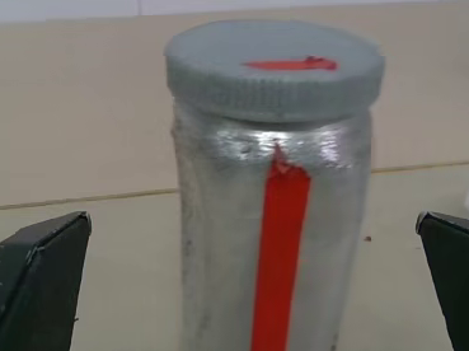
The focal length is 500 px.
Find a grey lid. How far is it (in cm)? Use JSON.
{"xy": [215, 59], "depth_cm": 10.3}
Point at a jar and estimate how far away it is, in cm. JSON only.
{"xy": [275, 96], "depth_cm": 9.5}
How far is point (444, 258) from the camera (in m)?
0.092
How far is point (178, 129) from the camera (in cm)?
11.3
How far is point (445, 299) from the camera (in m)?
0.092
